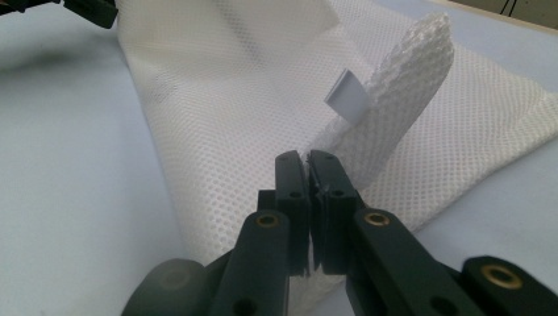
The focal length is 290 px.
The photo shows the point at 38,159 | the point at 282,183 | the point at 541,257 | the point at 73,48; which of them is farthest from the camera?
the point at 73,48

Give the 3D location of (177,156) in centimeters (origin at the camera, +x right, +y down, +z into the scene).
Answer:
(-7.0, -0.1, 19.8)

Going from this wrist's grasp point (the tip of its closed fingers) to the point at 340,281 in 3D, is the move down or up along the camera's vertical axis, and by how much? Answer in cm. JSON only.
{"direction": "down", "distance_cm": 5.1}

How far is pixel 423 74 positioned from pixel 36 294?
0.219m

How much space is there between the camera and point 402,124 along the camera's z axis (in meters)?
0.133

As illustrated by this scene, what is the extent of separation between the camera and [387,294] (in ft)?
0.170

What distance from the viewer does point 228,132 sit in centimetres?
21.1

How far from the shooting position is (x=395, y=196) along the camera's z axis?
0.173m

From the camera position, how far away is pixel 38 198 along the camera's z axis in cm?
19.1

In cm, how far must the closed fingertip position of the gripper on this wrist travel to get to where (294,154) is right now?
0.8

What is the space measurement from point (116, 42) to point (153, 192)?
23.8 cm

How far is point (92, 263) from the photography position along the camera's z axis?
0.519 feet

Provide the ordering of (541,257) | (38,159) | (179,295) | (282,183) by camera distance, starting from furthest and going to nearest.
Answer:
1. (38,159)
2. (541,257)
3. (282,183)
4. (179,295)

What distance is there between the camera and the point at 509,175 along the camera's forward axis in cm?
17.9

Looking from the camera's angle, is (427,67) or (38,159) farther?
(38,159)

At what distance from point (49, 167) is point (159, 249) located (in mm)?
120

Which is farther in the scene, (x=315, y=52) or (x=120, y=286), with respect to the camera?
(x=315, y=52)

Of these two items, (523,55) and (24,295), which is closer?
(24,295)

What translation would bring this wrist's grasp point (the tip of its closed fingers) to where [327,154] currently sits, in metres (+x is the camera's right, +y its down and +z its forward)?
(0.010, -0.008, -0.002)

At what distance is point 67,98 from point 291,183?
10.79 inches

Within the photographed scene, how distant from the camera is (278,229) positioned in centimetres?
6.8

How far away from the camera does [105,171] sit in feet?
0.661

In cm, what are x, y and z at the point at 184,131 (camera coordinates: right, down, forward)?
(-6.9, -2.0, 20.9)

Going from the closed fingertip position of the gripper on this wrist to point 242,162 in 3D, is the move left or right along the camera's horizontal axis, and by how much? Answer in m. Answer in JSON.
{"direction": "left", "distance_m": 0.033}

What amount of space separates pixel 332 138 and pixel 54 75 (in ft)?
1.019

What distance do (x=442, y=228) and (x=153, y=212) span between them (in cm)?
17.3

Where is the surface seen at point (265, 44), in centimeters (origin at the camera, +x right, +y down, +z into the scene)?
(-1.3, -10.8, 27.1)
